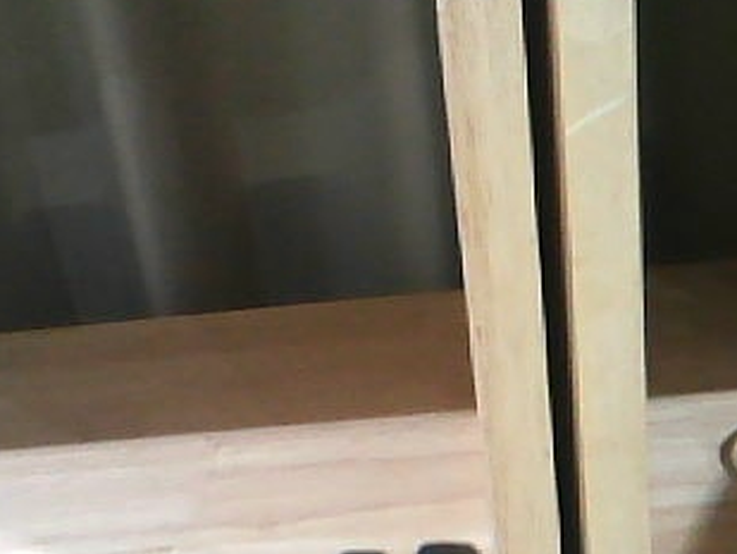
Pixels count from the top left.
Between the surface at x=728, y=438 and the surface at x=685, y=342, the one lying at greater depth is the surface at x=685, y=342.
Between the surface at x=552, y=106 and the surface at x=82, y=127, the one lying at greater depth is the surface at x=82, y=127.
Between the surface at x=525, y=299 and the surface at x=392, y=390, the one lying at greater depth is the surface at x=392, y=390.
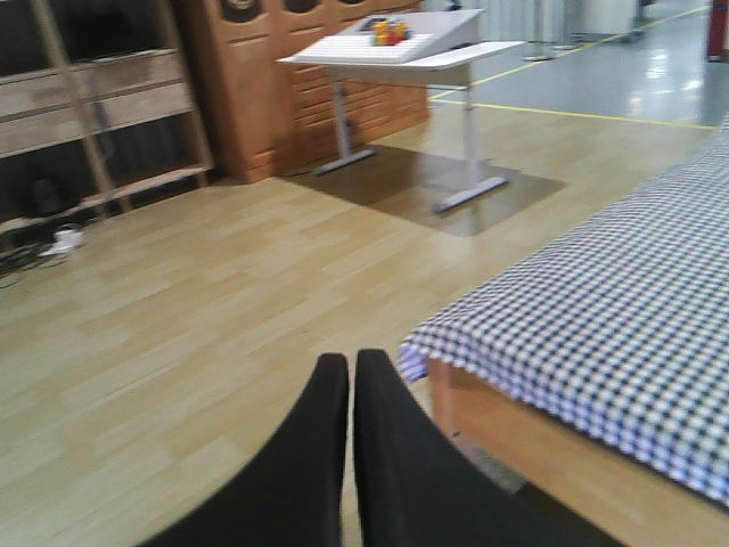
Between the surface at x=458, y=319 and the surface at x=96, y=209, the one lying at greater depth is the surface at x=96, y=209.
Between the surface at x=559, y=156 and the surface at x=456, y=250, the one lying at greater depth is the surface at x=559, y=156.
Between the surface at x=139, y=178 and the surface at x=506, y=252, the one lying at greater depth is the surface at x=139, y=178.
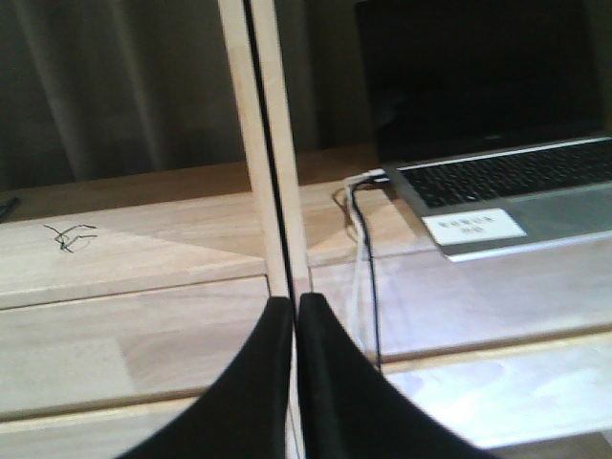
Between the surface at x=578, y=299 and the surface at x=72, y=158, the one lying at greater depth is the surface at x=72, y=158.
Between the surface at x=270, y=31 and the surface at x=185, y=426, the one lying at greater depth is the surface at x=270, y=31.
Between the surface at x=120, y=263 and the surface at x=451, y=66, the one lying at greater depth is the surface at x=451, y=66.
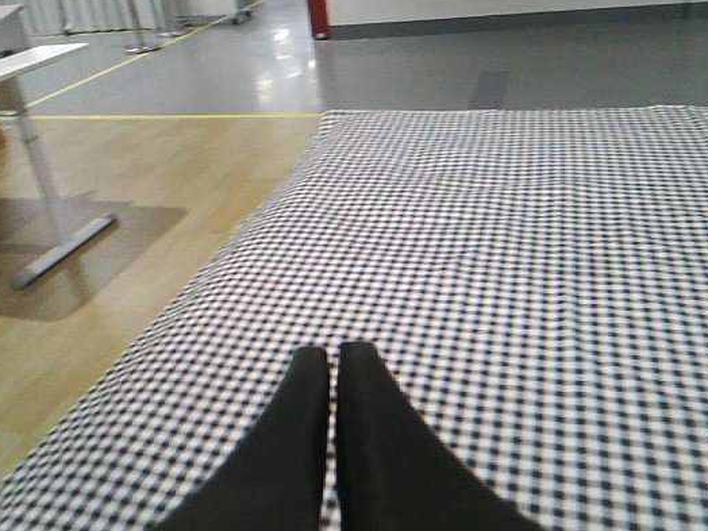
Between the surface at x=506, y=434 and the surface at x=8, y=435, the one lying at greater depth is the surface at x=8, y=435.
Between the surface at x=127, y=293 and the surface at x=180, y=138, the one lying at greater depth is the surface at x=180, y=138.
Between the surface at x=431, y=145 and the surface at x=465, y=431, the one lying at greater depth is the surface at x=431, y=145.
